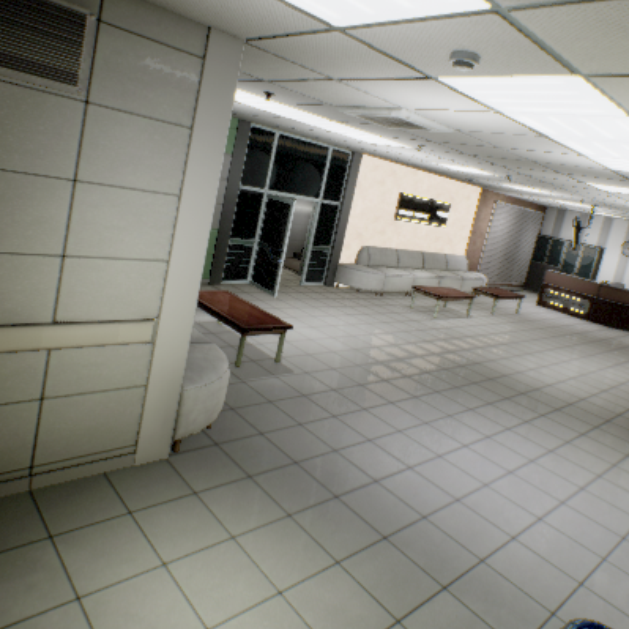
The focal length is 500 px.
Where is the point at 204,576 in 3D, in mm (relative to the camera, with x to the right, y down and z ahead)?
(-662, 1514, 3221)

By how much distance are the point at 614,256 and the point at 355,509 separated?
1745cm

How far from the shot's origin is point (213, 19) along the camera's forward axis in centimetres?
300

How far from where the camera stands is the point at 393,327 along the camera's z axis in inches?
390

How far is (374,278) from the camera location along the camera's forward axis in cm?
1215

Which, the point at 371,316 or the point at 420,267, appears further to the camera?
the point at 420,267

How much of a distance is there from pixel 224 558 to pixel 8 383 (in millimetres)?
1742

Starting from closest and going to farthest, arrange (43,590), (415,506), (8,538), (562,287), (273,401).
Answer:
(43,590)
(8,538)
(415,506)
(273,401)
(562,287)

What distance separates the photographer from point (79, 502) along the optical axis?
3540 mm

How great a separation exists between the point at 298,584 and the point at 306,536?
43cm

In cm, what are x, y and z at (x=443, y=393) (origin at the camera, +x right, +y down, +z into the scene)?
(172, 99, 706)

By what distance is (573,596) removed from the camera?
3.84 m

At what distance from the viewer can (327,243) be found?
11993mm

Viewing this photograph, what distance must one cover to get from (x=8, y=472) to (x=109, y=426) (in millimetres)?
669

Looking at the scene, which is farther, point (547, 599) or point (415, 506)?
point (415, 506)

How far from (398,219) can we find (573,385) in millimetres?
6223

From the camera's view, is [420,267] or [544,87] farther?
[420,267]

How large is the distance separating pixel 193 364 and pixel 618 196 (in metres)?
8.79

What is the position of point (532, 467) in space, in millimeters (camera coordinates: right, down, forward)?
(2221, 1512, 5561)

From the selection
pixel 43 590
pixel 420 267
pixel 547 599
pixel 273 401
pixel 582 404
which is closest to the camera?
pixel 43 590

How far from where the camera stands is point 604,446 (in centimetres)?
653

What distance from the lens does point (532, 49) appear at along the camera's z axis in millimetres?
2484

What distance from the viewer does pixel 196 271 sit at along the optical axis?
3807 mm
